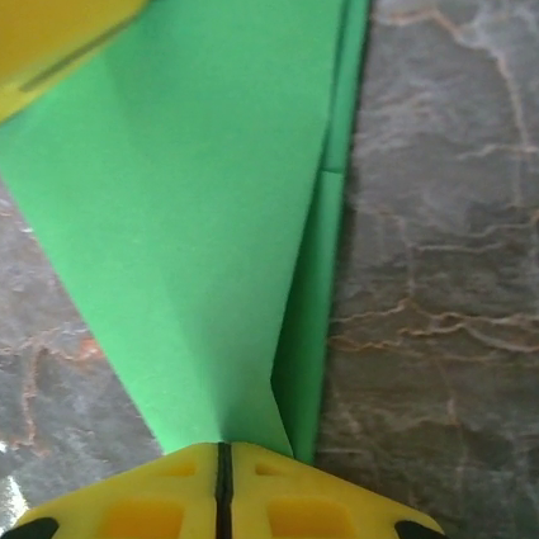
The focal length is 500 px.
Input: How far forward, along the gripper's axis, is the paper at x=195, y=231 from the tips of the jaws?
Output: Around 7 millimetres.
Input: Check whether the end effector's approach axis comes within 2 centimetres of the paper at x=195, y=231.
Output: No.
